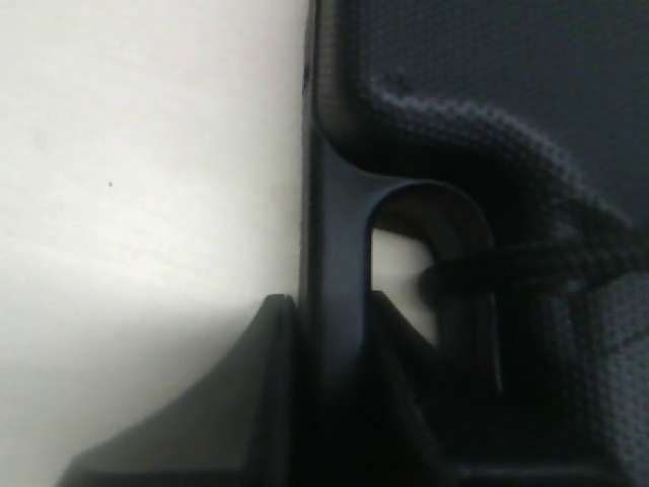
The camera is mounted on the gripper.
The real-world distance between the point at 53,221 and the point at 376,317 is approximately 83 millimetres.
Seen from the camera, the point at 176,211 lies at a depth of 131 millimetres.
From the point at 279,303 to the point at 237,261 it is 23 millimetres.
